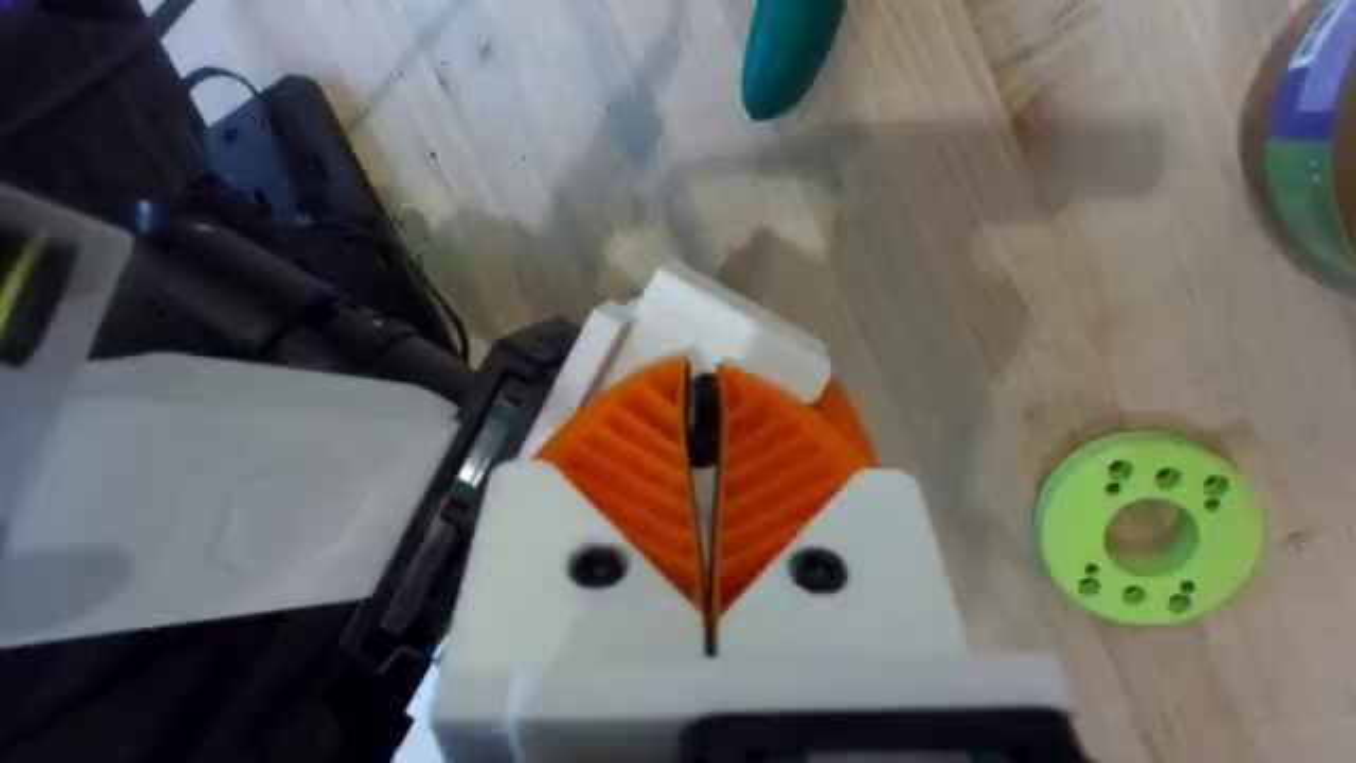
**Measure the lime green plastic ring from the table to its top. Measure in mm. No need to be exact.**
Approximately 20 mm

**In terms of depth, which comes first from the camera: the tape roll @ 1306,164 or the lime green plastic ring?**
The tape roll

